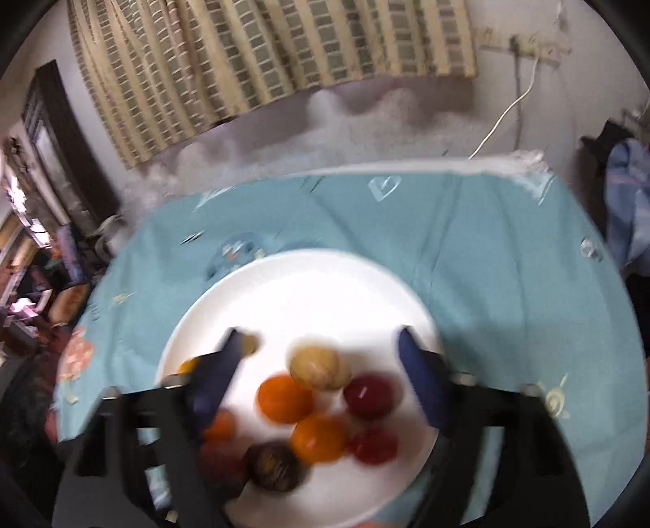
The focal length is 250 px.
**Check which of the orange at (284, 398) and pixel (426, 141) is farther from the camera.**
Pixel (426, 141).

**The pale speckled fruit at (321, 368) vs pixel (362, 82): is the first one farther from the camera?**
No.

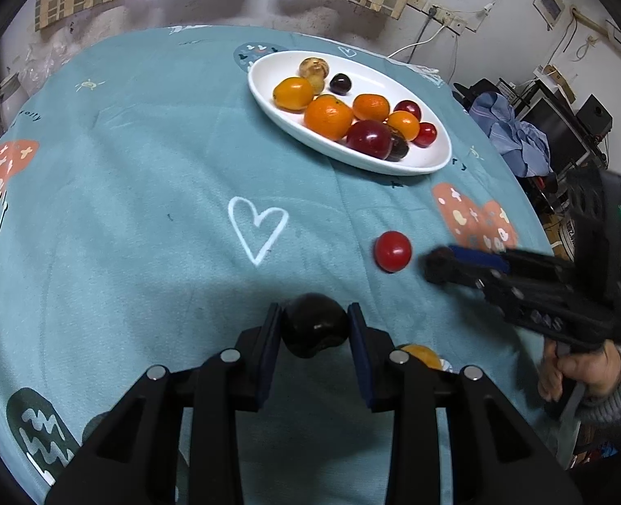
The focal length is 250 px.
**Check which of the dark wrinkled fruit at (314, 330) and pixel (447, 50) is farther from the camera.**
Pixel (447, 50).

**Pixel (212, 382) vs pixel (399, 242): is the first one farther from the camera?**
No.

